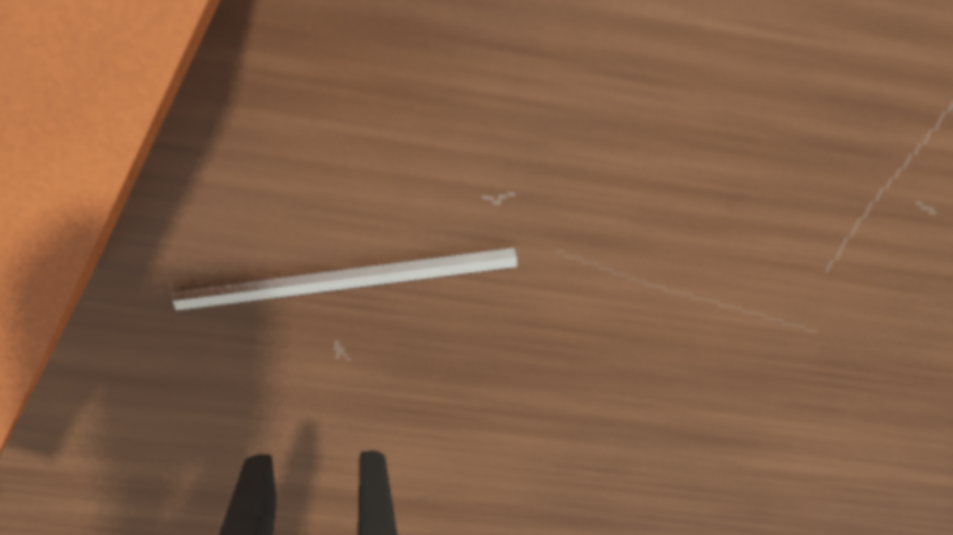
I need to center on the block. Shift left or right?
left
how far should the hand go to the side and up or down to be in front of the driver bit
right 0.2cm and up 0.0cm
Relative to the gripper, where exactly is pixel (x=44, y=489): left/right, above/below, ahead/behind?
left 6.6cm, down 5.5cm and forward 5.8cm
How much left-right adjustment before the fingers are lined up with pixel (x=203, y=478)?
left 3.1cm
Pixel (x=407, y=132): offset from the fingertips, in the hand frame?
right 1.4cm, up 2.9cm and forward 5.7cm
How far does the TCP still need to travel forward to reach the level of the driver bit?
5.4cm
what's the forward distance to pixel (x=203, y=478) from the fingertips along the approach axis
5.9cm
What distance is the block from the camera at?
8.5cm
